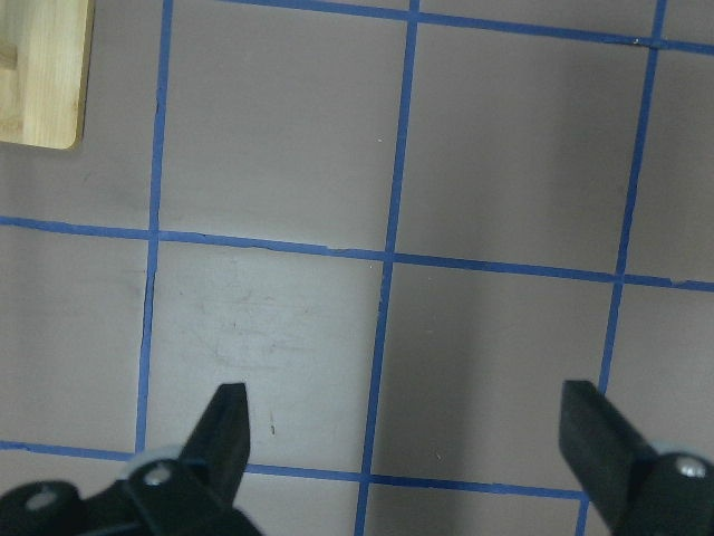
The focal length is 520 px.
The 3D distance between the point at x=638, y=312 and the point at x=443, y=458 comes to 26 cm.
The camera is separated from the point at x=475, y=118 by 52 cm.
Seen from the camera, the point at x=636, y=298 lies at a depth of 54 cm.
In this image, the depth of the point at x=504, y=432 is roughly 55 cm.
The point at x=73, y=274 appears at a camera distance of 53 cm.
